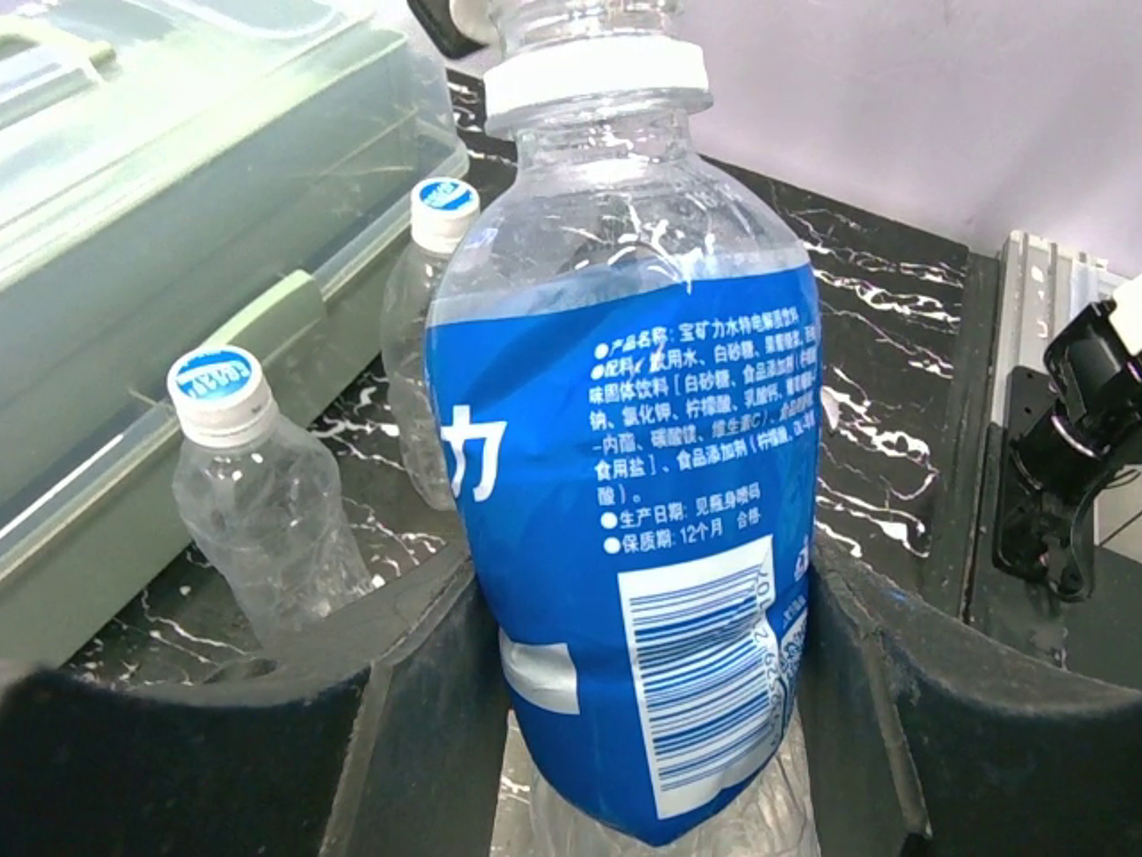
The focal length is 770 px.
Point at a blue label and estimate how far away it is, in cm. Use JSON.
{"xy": [637, 482], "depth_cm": 9.1}
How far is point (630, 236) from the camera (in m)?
0.09
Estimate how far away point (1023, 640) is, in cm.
50.2
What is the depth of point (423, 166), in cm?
48.7
